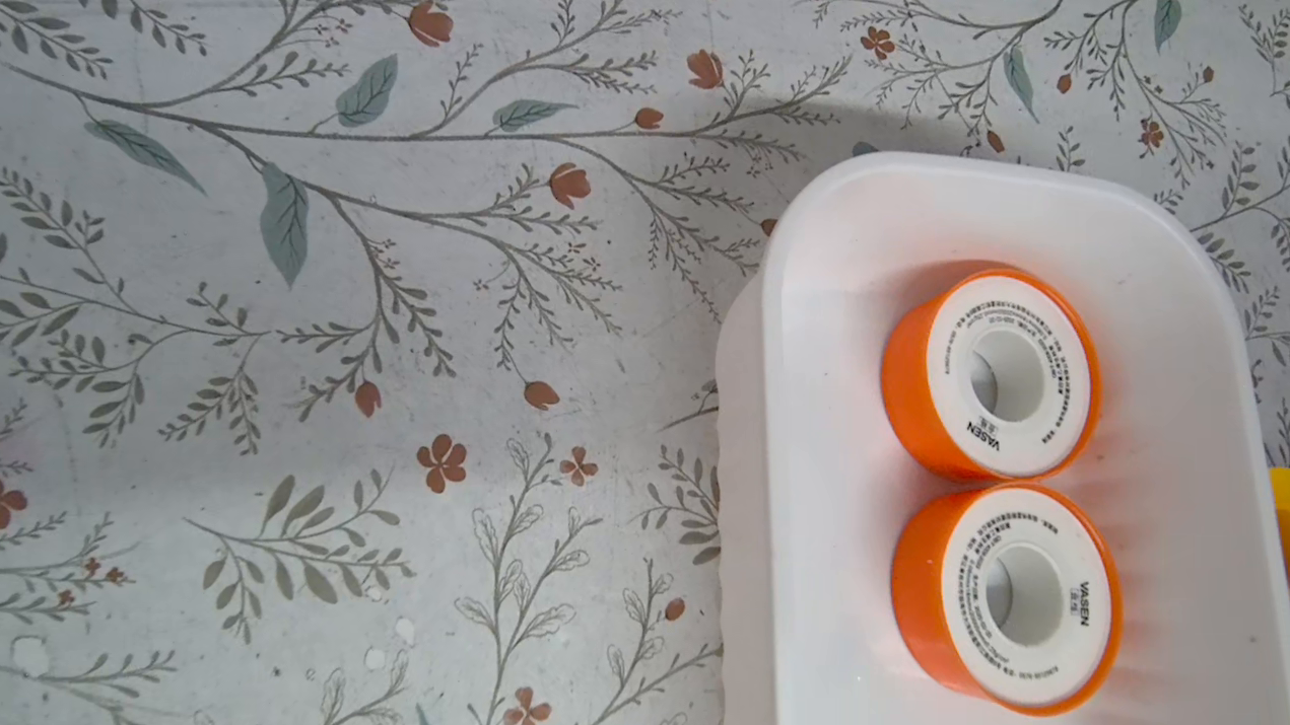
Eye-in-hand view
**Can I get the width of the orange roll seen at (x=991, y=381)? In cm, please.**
7

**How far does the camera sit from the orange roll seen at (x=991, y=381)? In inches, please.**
10

